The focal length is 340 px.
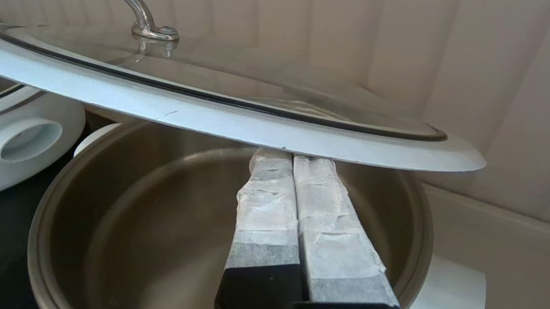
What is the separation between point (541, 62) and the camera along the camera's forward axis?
32.2 cm

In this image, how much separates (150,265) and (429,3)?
39.0 cm

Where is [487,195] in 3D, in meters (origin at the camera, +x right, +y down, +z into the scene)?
(0.255, 0.049, 0.408)

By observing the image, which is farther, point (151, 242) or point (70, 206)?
point (151, 242)

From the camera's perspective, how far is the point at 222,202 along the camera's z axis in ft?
1.305

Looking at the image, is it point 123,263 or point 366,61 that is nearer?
point 123,263

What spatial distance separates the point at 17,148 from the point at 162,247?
0.783 feet

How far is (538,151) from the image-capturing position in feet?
1.177

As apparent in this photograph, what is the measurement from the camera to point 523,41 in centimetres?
32.1

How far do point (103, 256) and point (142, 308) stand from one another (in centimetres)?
6.2

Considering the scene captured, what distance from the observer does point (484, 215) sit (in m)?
0.401

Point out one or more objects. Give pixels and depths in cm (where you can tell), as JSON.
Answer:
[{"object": "pot", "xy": [101, 212], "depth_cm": 33.1}, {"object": "lid", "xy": [221, 109]}]

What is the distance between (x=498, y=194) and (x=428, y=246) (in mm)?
220

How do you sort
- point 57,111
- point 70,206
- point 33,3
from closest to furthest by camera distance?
point 70,206, point 57,111, point 33,3

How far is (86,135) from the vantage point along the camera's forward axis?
1.777ft

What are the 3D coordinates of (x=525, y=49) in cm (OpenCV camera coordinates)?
(23.9, -10.0, 32.3)

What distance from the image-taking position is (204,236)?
1.225ft

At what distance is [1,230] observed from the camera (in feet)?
1.261
